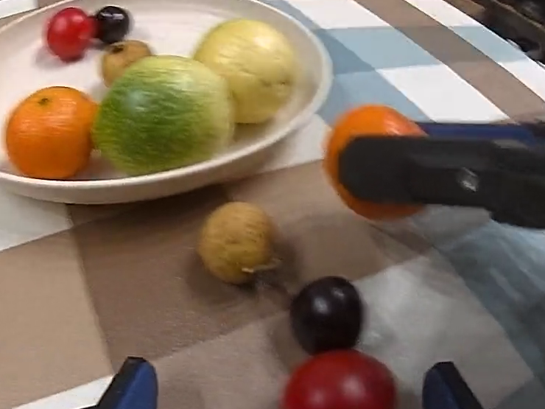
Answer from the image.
Input: To keep a tool well away from the dark plum, on which side of the mandarin located at x=48, y=142 should it wait, left or right in the image?
(a) right (b) left
Output: b
Input: Suppose the mandarin located at x=48, y=142 gets carried past the green fruit located at x=163, y=125 to its far side. Would it go right or left across the image?
(a) right (b) left
Output: a
Input: If the wrist camera rolled 180 degrees about its lens axis, on which side of the dark plum would the green fruit located at x=163, y=125 appear, left or right?
(a) right (b) left
Output: a
Input: Which of the two gets the smaller horizontal pixel coordinate, the red fruit located at x=338, y=401 or the tan fruit located at x=236, y=242?
(a) the red fruit (b) the tan fruit
Output: b
Input: After turning the image 90 degrees counterclockwise, is the red fruit located at x=338, y=401 below or above the tan fruit located at x=236, y=242?
(a) below (b) above
Output: b
